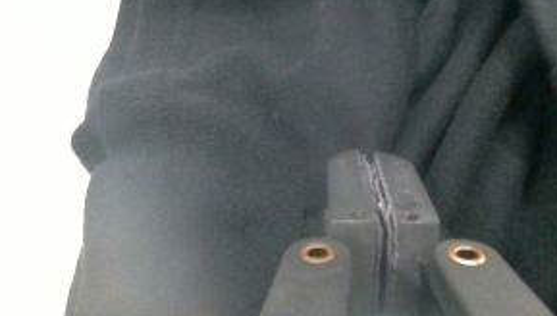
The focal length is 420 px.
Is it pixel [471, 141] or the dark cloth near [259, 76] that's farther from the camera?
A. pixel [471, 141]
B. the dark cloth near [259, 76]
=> B
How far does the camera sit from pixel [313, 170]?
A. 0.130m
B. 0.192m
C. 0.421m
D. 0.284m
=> A
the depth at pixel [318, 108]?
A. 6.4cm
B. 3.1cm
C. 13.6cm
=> C
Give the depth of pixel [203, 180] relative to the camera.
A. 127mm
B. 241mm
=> A
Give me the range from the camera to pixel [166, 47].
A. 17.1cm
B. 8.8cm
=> A
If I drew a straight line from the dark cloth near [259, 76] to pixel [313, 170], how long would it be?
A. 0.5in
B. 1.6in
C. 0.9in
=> B
